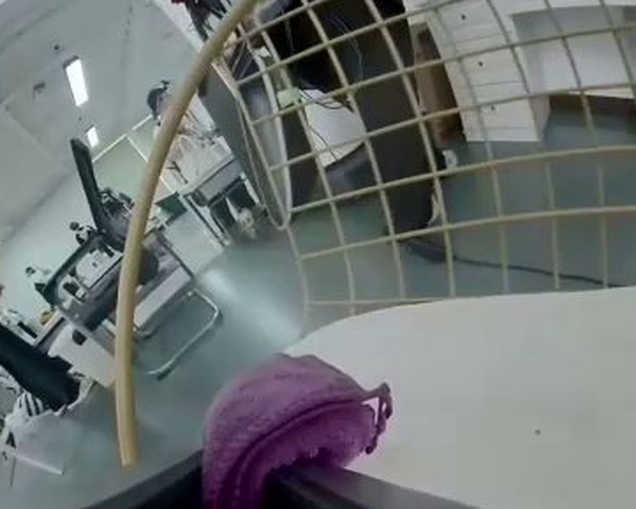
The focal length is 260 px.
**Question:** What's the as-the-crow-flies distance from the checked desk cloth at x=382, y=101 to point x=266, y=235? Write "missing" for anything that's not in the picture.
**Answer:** missing

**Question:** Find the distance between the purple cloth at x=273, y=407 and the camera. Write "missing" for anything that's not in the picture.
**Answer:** About 7.4 centimetres.

